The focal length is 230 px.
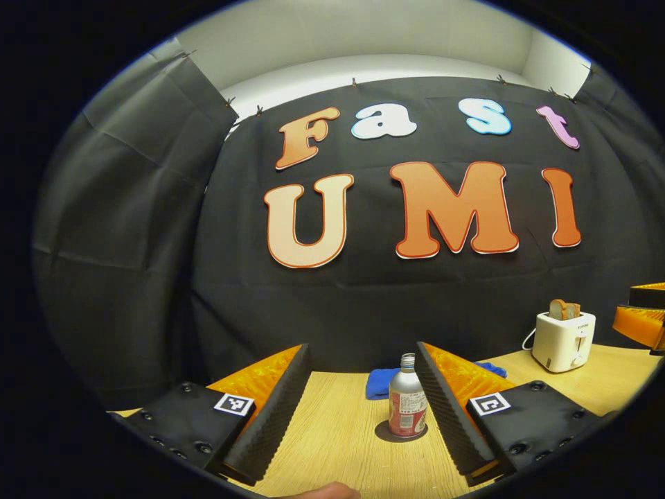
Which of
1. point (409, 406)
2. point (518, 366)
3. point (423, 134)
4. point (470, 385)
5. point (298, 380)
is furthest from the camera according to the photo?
point (423, 134)

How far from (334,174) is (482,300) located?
604 millimetres

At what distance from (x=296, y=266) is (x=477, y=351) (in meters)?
0.597

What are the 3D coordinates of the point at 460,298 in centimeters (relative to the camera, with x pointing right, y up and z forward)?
(32.7, -14.5, 49.0)

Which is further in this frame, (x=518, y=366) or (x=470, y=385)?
(x=518, y=366)

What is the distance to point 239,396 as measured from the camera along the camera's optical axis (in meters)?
0.071

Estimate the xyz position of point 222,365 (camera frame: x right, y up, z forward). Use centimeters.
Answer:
(-42.1, -47.3, 63.4)

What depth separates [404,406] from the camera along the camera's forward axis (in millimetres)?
234

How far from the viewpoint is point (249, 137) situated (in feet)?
3.012

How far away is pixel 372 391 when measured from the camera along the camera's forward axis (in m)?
0.401

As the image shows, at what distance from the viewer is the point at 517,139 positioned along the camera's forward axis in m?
0.469

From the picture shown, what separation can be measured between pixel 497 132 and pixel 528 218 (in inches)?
14.35

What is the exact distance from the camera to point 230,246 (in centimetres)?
70.5

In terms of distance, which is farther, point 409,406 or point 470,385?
point 409,406

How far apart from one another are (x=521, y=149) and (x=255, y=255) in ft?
3.196

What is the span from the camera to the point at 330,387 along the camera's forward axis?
0.468 m

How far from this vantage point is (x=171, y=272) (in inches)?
24.21

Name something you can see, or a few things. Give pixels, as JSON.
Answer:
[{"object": "water bottle", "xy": [406, 408]}]
